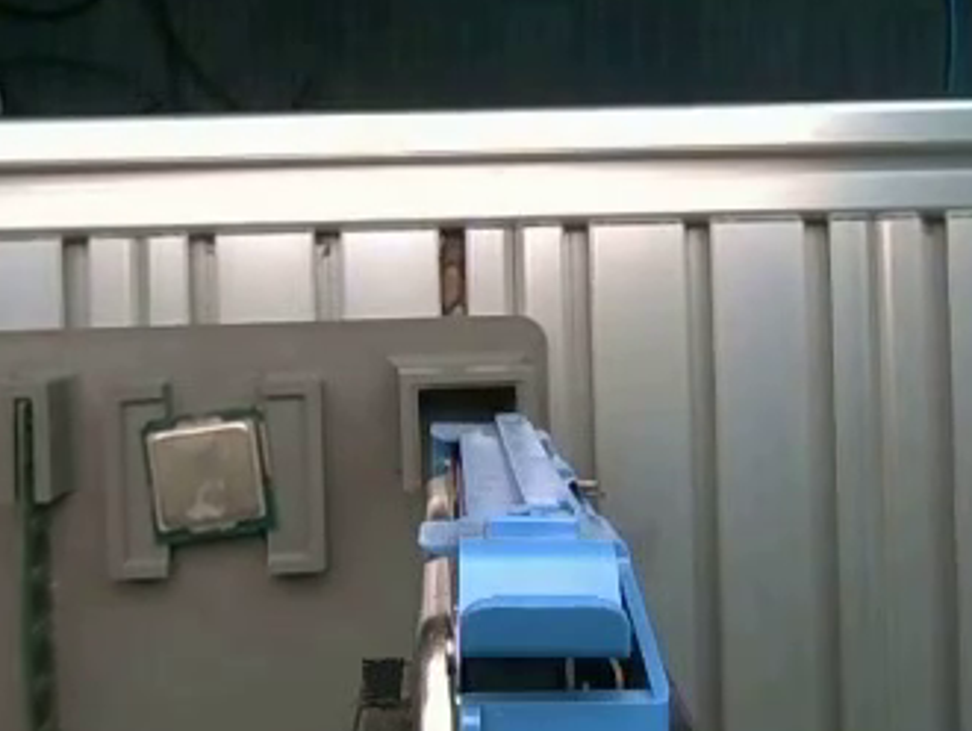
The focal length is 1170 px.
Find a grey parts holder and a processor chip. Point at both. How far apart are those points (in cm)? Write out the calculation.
Grey parts holder: at (81, 655), depth ≈ 35.7 cm
Processor chip: at (204, 461), depth ≈ 35.0 cm
Gap across the image ≈ 7.3 cm
Depth gap = 35.7 - 35.0 = 0.7 cm
Total distance = sqrt(gap across the image^2 + depth gap^2) = sqrt(7.3^2 + 0.7^2) = 7.3 cm
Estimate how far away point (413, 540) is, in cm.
36.3
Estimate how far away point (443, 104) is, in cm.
124.9
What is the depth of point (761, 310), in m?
0.382
